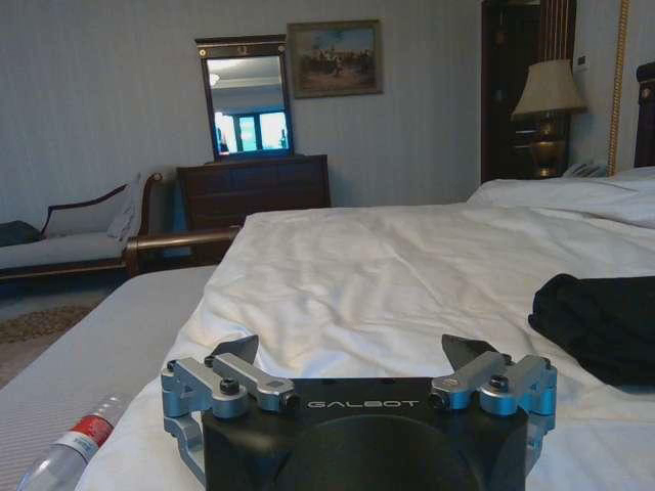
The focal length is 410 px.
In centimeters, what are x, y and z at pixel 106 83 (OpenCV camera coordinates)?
(-182.8, -138.2, 330.1)

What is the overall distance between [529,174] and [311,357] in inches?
148.91

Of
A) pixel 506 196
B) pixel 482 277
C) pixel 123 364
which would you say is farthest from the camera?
pixel 506 196

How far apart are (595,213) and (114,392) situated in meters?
1.346

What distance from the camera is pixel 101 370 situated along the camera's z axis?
878mm

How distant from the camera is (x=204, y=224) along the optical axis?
125.45 inches

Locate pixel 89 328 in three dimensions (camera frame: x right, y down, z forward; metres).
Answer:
(-0.665, 0.216, 1.115)

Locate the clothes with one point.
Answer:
(603, 325)

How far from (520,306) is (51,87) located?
12.876 feet

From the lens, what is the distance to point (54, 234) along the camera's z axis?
3.370m

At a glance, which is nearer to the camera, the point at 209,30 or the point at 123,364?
the point at 123,364

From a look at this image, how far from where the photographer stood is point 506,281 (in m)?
0.711

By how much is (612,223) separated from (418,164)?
280.5cm

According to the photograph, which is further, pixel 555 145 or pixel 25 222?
pixel 25 222

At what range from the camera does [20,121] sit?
3272 millimetres

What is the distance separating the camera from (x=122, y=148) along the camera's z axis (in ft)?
11.239

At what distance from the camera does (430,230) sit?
1.151 meters

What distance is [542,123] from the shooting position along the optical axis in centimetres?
261.9
